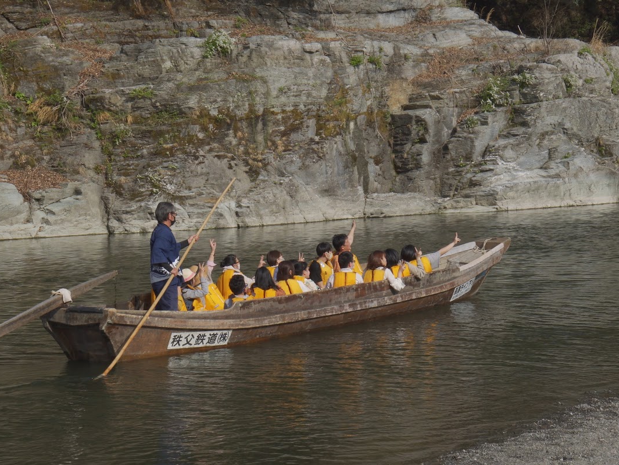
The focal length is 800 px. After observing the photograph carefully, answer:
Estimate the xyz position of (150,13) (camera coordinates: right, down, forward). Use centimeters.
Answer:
(-657, -907, 3367)

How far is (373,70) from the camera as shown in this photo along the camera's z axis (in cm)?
3223

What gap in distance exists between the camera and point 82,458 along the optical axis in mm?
7549

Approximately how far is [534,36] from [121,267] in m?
28.7

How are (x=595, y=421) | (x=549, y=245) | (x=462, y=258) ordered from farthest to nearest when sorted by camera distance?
(x=549, y=245), (x=462, y=258), (x=595, y=421)

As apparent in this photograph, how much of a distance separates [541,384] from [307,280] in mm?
4445

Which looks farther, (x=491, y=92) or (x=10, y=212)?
(x=491, y=92)

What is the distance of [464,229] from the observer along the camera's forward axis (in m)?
23.7

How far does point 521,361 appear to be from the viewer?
994 centimetres

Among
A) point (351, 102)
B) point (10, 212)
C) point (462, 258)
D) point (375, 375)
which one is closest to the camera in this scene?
point (375, 375)

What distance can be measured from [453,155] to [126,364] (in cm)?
2229

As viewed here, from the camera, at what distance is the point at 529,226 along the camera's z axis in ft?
78.8

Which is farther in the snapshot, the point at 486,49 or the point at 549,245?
the point at 486,49

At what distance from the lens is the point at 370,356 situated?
10.6 m

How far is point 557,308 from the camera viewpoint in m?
12.8

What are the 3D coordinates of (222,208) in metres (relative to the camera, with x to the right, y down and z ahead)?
(-3.04, -0.86, 28.41)

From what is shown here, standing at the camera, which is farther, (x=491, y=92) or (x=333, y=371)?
(x=491, y=92)

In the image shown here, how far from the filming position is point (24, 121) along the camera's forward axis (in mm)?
29634

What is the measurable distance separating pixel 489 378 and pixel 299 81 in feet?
75.3

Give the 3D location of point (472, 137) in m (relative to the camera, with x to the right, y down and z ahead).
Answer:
(6.26, -3.67, 30.71)

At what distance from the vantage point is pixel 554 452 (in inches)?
265

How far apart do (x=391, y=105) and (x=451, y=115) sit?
2.45m

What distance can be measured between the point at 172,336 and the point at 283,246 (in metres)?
11.1
